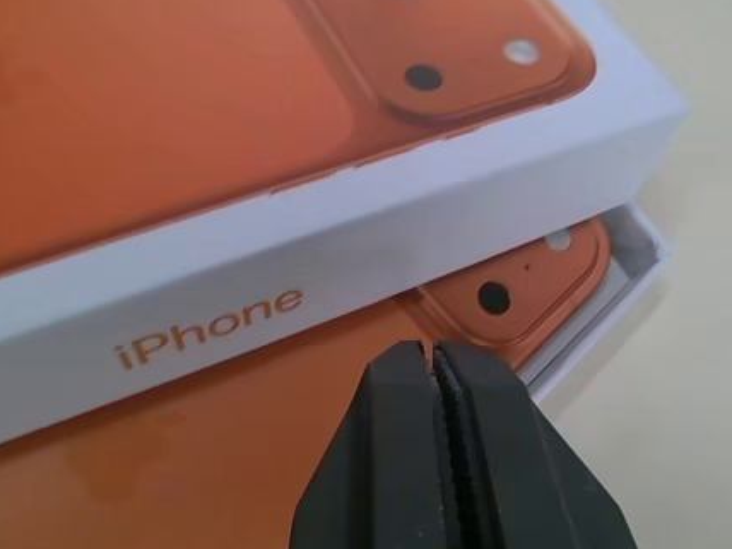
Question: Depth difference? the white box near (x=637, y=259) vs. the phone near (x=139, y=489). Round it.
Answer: 2 inches

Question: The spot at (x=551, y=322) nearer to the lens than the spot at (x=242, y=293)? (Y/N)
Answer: N

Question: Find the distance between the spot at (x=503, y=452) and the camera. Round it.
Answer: 3 inches

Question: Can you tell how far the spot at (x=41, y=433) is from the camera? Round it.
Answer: 5 inches

